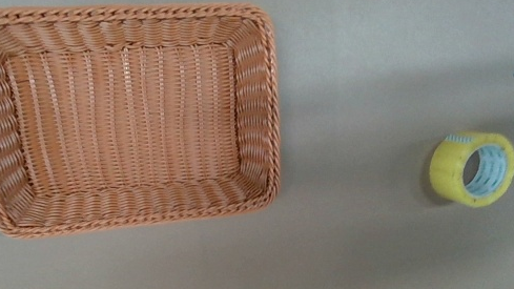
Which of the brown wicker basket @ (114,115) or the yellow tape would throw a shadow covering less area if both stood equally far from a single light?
the yellow tape
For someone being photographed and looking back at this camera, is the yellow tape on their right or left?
left
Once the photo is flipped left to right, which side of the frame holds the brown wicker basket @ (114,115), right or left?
right
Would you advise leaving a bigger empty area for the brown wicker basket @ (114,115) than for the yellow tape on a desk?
yes
